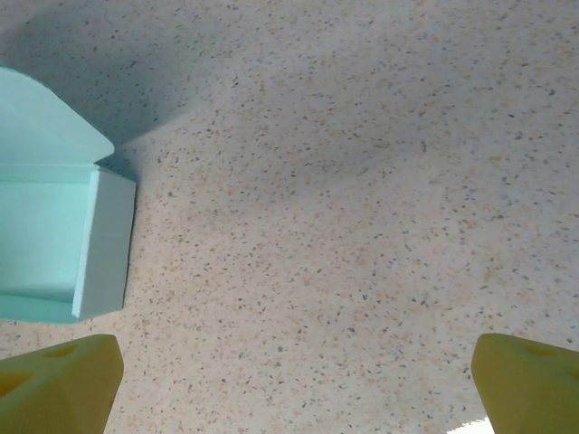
How far from point (72, 213) is point (371, 166), in centimetres?
Answer:
About 24.7cm.
Estimate depth: point (270, 331). In centimetres, please.
Answer:
Somewhere near 24.3cm.
depth from camera for point (444, 146)
In centimetres, please.
Answer:
It's 23.7cm away.
Which object, point (268, 253) or point (3, 287), has more distance to the camera?
Answer:
Point (3, 287) lies farther out.
From this vantage point, how far off is point (496, 149), in centimetres?
Answer:
It's about 22.9cm away.
